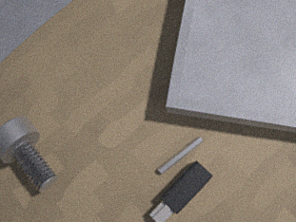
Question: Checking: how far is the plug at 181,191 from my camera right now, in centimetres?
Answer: It's 22.4 cm away.

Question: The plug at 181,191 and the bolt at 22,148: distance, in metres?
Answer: Approximately 0.126 m.

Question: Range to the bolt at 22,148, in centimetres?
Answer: Roughly 22.4 cm.

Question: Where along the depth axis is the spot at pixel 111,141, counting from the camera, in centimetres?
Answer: Depth: 24.7 cm.

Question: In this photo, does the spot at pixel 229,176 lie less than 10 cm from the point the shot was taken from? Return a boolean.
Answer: false

